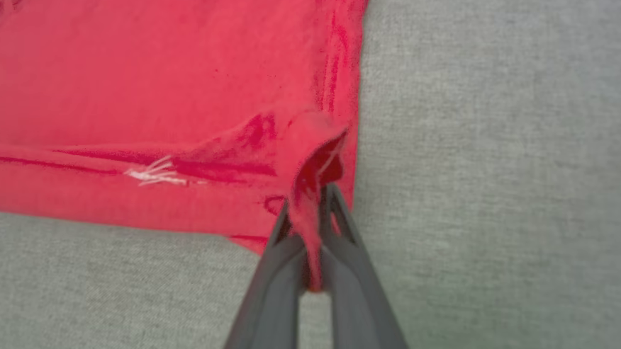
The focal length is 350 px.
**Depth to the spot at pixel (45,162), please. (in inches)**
From the look of it, the spot at pixel (45,162) is 6.4 inches from the camera.

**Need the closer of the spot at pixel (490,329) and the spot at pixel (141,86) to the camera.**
In this photo, of the spot at pixel (490,329) and the spot at pixel (141,86), the one closer to the camera is the spot at pixel (490,329).

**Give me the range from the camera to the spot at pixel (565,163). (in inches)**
Along the camera's viewing axis, the spot at pixel (565,163) is 5.1 inches out.

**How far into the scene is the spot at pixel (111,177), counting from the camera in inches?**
In this image, the depth of the spot at pixel (111,177) is roughly 6.1 inches.

